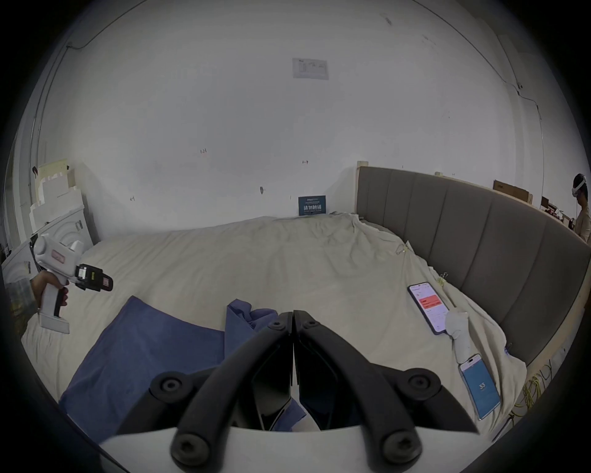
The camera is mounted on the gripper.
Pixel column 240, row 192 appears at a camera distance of 100.4 centimetres.
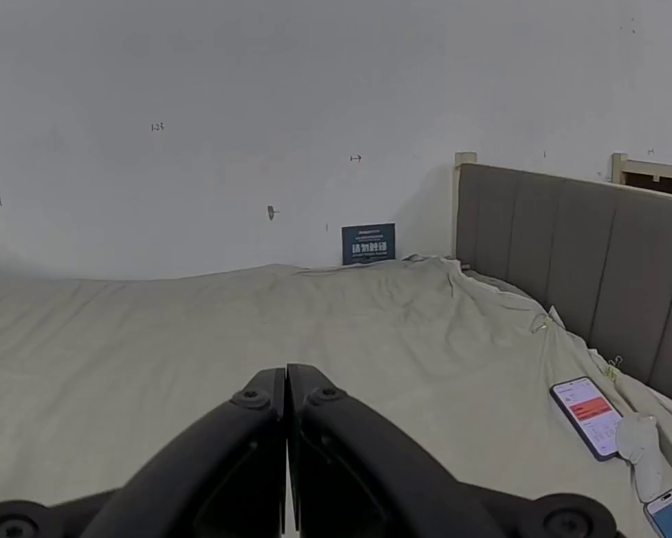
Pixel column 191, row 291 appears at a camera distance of 101.0 centimetres.
